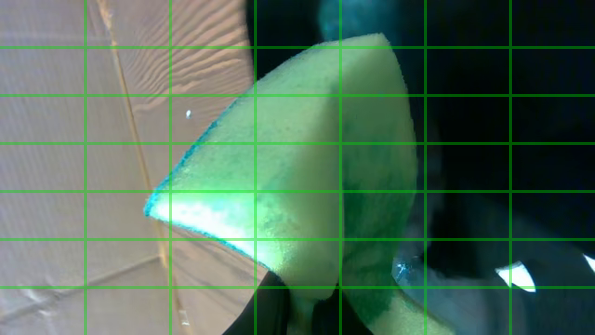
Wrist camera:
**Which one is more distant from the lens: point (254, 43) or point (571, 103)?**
point (254, 43)

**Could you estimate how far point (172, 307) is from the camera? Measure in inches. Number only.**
24.3

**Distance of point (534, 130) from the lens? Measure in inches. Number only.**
3.8

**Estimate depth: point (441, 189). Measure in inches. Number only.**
5.0

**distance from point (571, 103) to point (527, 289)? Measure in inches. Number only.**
2.6

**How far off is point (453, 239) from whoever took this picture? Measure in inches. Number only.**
5.0

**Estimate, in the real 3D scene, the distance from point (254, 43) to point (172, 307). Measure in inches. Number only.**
23.6

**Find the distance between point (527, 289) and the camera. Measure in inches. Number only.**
4.3

